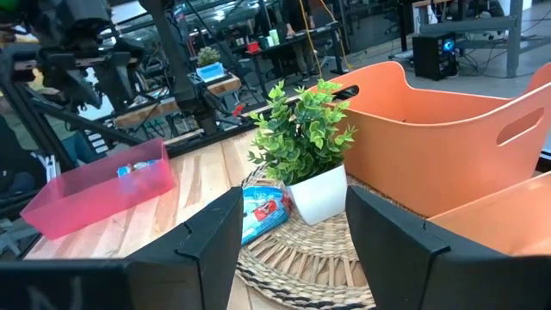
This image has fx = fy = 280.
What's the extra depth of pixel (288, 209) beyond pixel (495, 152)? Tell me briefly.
Approximately 0.12 m.
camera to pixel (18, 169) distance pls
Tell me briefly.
2.39 m, roughly.
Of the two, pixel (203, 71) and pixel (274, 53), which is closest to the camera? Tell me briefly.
The nearer one is pixel (203, 71).
